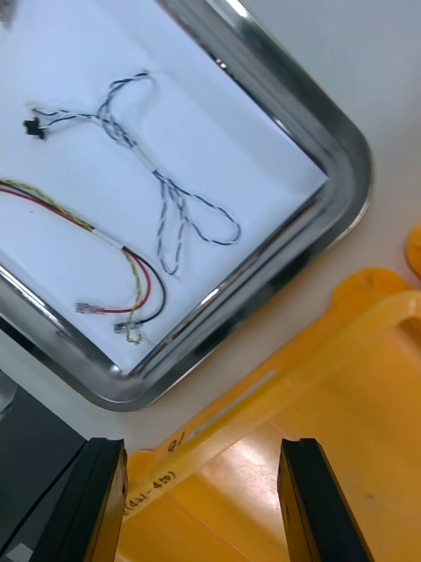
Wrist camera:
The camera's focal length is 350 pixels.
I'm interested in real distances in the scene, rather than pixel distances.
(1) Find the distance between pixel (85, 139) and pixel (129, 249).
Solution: Approximately 7.9 cm
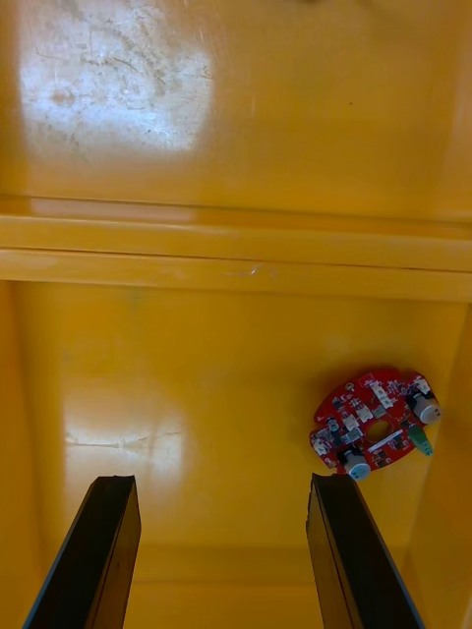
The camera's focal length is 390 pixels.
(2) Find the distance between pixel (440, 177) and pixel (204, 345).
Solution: Approximately 18.2 cm
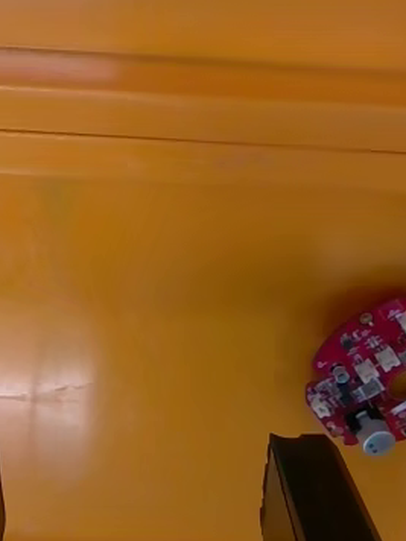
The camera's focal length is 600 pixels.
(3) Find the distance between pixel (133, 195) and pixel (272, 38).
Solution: Approximately 9.1 cm
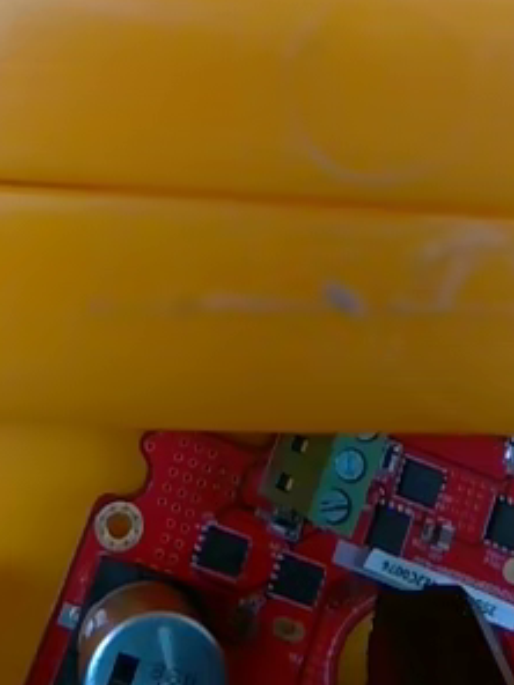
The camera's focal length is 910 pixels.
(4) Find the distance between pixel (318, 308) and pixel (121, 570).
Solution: Approximately 7.2 cm
